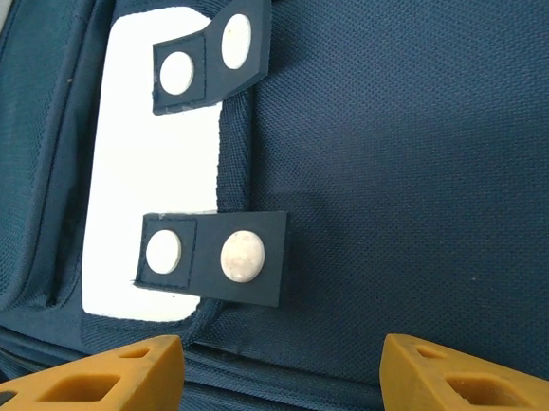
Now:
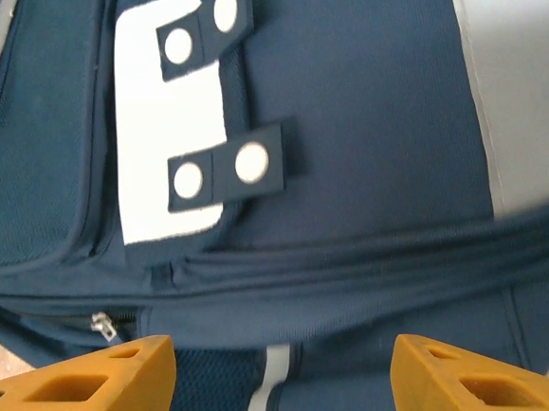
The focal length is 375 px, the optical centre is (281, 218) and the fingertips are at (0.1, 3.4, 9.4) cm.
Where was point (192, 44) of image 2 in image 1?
[193, 75]
